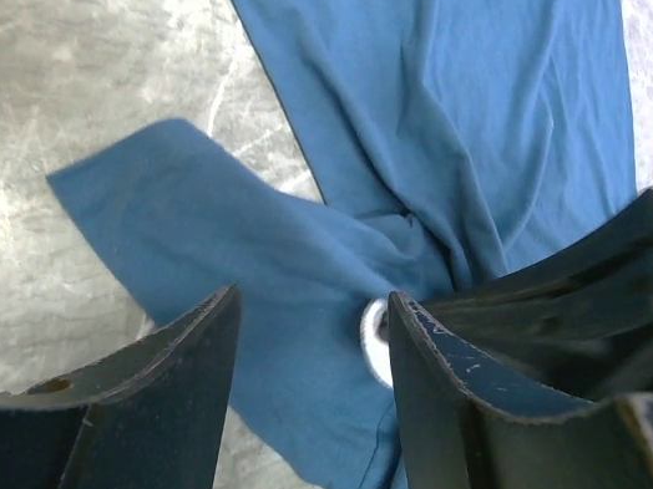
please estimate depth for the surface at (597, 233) About 0.163 metres
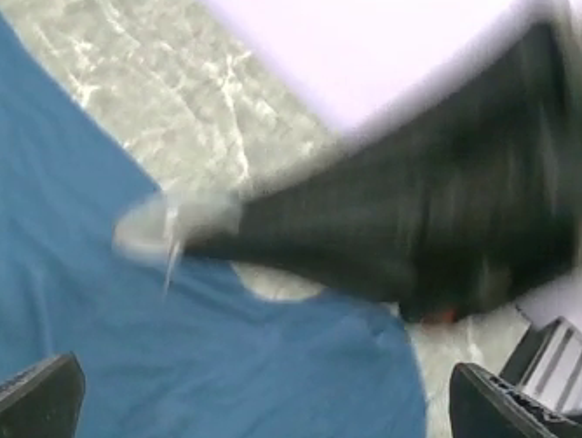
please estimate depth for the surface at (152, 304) About 0.577 metres
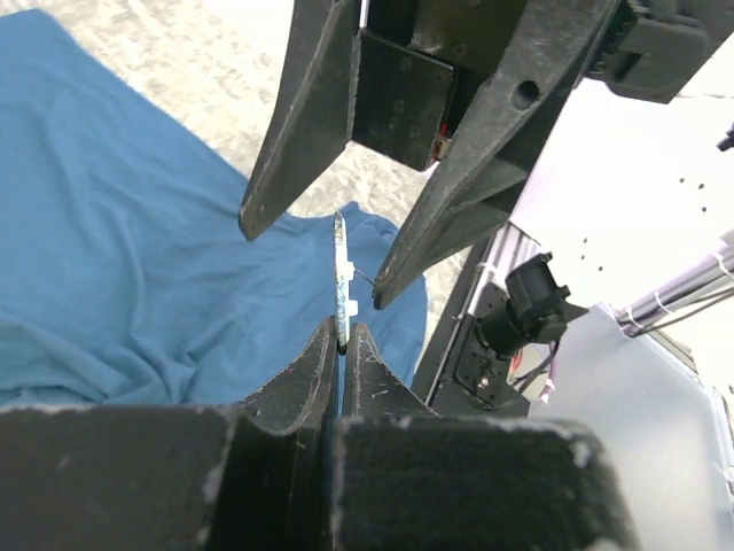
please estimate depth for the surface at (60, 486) About 0.031 metres
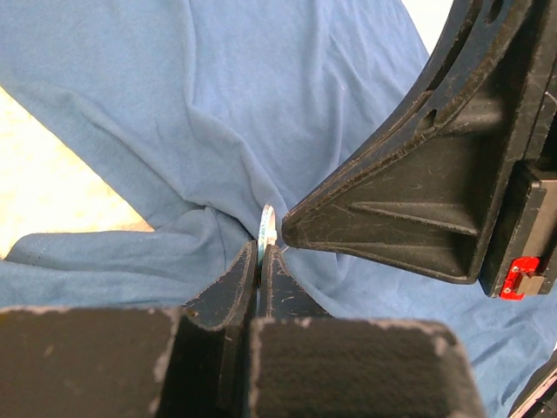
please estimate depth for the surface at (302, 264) About 0.281 metres
